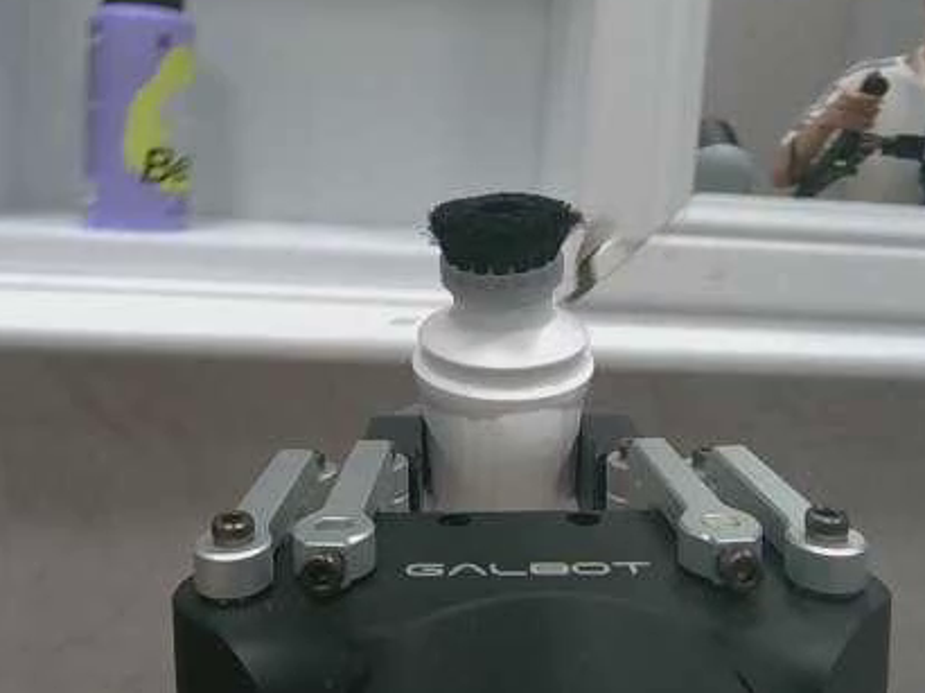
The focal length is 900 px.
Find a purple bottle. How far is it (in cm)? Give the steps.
Location: (141, 55)
Edges: (88, 84), (187, 86)
Span in pixels = sqrt((187 - 88)^2 + (86 - 84)^2) = 99 px
True span: about 4.0 cm
Distance from the camera = focal length * true span / span in pixels = 900 * 4.0 / 99 = 36.4 cm
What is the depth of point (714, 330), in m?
0.38
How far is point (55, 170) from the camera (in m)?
0.44
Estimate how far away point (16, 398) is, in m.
0.46
